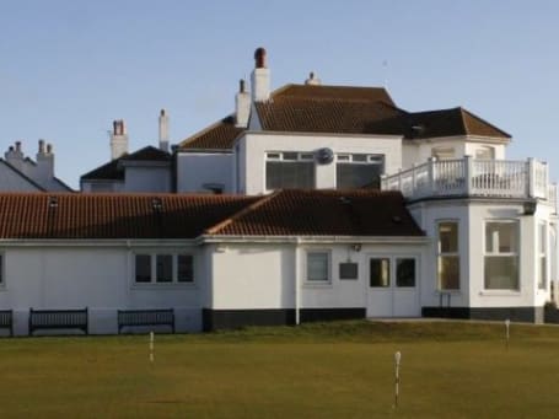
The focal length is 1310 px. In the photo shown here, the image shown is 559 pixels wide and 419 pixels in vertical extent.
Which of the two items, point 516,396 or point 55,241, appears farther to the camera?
point 55,241

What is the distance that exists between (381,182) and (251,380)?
21149 mm

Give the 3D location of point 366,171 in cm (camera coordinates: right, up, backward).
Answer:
(284, 124, -4259)

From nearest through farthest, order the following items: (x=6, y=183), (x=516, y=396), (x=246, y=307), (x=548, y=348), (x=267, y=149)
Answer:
(x=516, y=396) → (x=548, y=348) → (x=246, y=307) → (x=267, y=149) → (x=6, y=183)

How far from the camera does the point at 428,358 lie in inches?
900

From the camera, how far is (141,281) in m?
34.8

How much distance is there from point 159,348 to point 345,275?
860 cm

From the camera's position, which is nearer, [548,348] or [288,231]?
[548,348]

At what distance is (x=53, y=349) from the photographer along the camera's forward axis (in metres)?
26.7

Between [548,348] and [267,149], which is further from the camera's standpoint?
[267,149]

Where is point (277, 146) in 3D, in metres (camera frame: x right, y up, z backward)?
(-0.08, 2.01, -41.97)

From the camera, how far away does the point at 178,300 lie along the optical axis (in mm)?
34925

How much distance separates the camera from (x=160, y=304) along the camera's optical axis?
114 ft

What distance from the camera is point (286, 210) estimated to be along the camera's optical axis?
35.0 meters

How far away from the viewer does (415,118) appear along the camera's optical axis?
4481cm

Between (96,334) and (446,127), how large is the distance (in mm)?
15430

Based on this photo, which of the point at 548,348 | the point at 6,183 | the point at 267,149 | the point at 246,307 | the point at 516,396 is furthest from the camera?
the point at 6,183

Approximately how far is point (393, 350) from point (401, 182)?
12776 millimetres

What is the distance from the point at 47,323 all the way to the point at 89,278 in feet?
5.18

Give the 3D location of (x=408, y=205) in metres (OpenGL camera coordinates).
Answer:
(3.54, 0.10, -35.80)

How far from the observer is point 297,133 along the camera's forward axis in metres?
41.9

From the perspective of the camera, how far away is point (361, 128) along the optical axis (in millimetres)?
43168

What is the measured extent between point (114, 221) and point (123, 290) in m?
2.03
